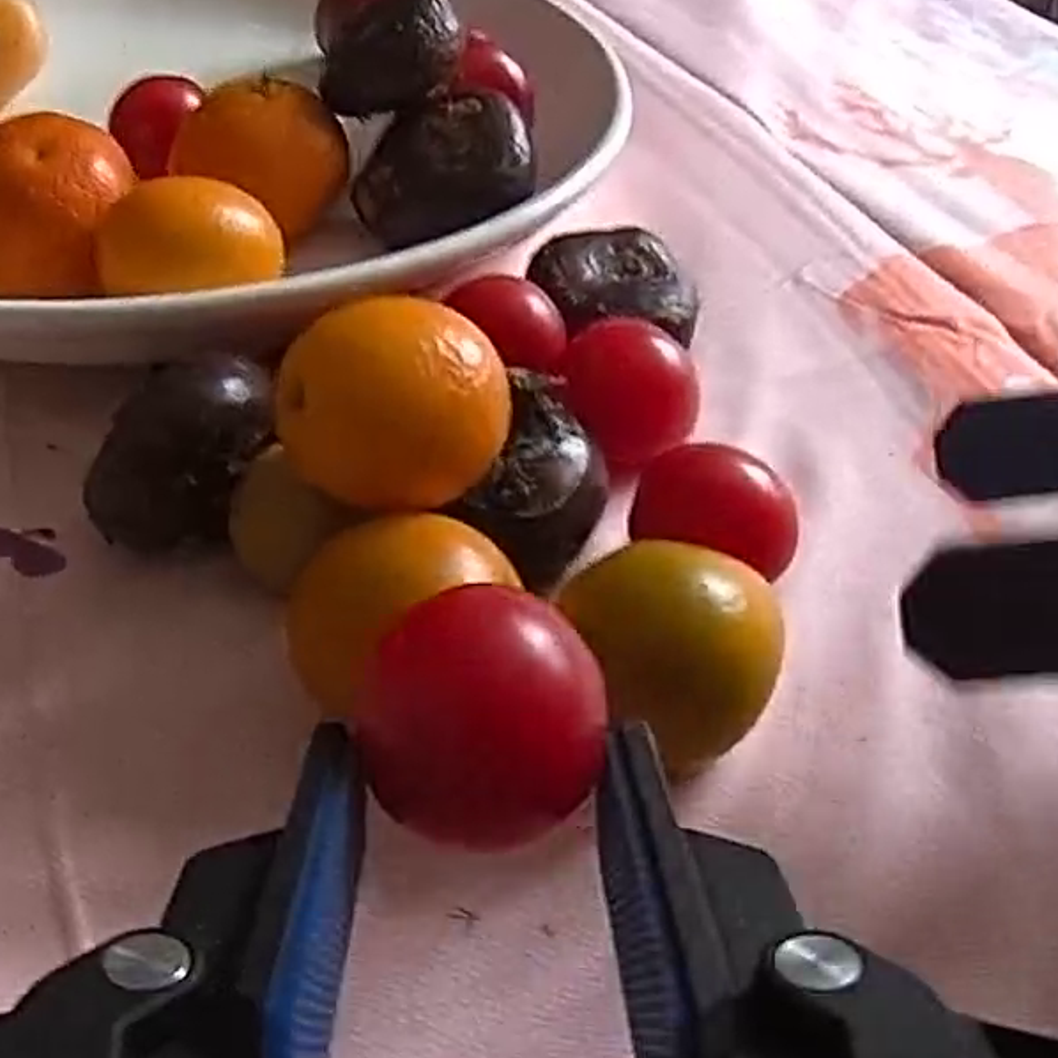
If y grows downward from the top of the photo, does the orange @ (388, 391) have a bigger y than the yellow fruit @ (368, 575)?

No.

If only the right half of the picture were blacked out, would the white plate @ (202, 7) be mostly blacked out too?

No.

